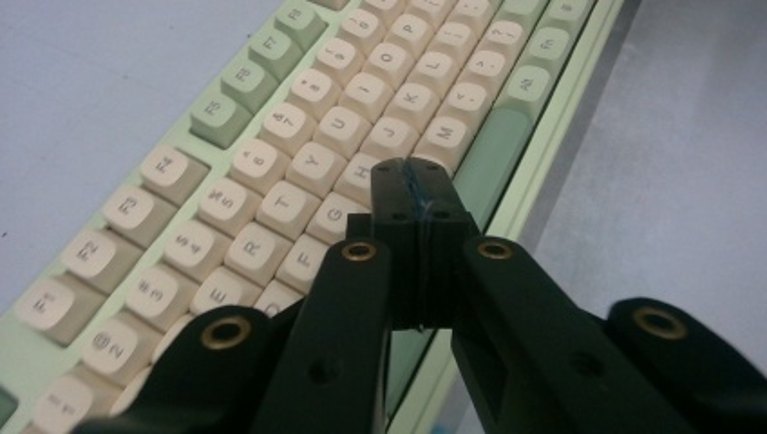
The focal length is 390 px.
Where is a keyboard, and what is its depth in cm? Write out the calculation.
Pixel: (272, 163)
Endpoints: (38, 278), (610, 27)
Apparent size = √((610 − 38)² + (278 − 27)²) = 625 px
Actual size ≈ 24.6 cm
Distance from the camera = focal length × actual size ÷ apparent size = 390 × 24.6 ÷ 625 = 15.4 cm
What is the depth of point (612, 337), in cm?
6.4
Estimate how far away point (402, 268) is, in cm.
8.7
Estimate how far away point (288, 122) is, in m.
0.150
